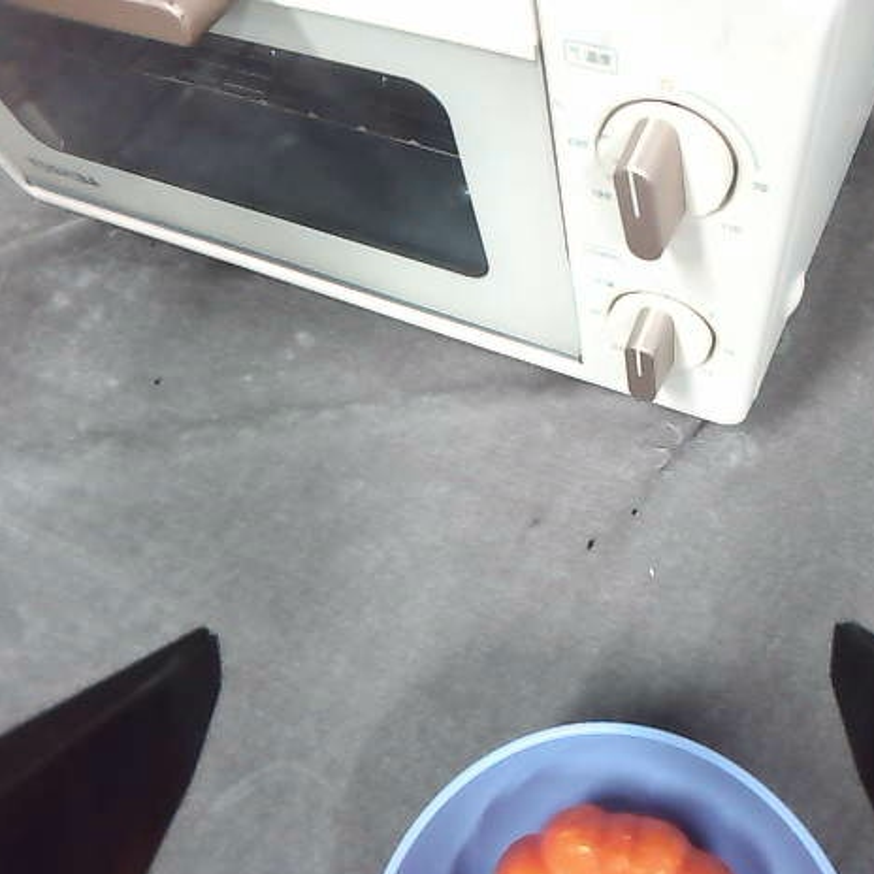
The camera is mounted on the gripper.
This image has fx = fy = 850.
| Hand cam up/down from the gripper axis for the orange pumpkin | down |
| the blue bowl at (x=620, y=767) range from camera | 26.7 cm |
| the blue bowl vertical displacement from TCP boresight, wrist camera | 11.8 cm down |
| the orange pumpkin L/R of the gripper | right |
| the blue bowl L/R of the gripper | right |
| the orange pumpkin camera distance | 23.1 cm |
